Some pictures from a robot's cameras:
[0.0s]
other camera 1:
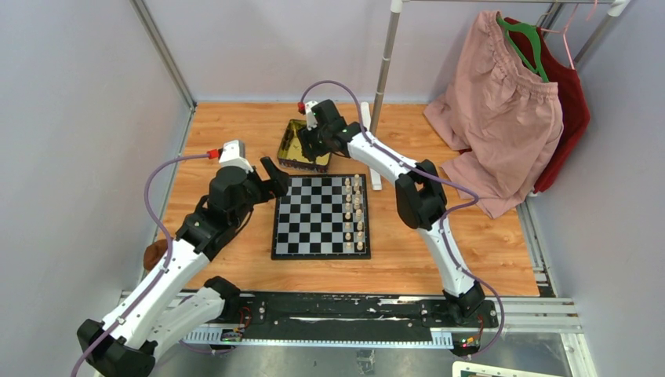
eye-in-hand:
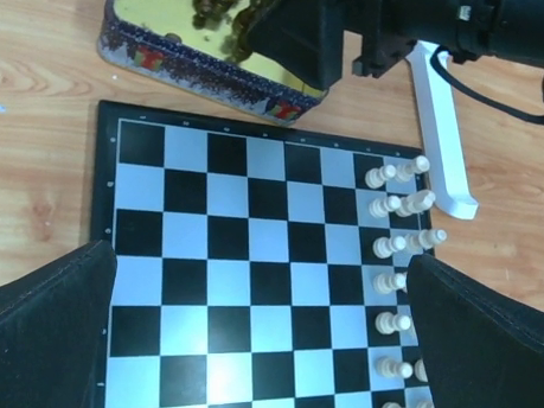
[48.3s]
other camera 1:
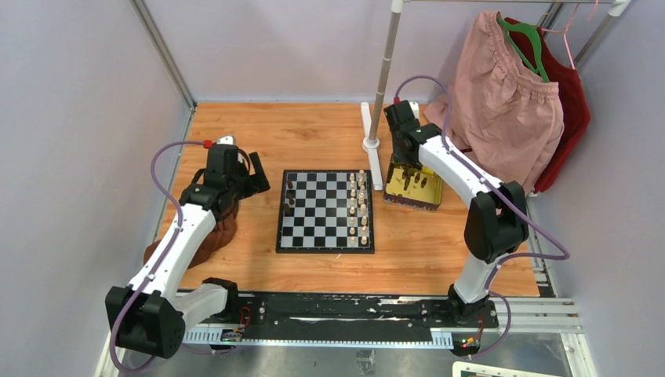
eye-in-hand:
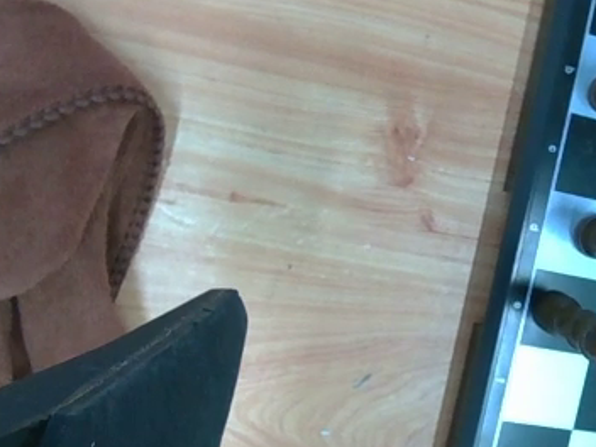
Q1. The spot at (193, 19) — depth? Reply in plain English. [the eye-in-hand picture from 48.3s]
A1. 283 mm, roughly.

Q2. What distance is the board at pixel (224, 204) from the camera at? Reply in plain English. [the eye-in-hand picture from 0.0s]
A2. Estimated at 370 mm.

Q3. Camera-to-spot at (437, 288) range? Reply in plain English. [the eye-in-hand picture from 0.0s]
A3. About 125 mm.

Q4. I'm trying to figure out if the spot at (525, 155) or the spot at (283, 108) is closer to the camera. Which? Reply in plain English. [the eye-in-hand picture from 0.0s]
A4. The spot at (283, 108) is nearer the lens.

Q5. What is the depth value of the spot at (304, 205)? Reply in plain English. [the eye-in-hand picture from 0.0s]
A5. Depth: 398 mm.

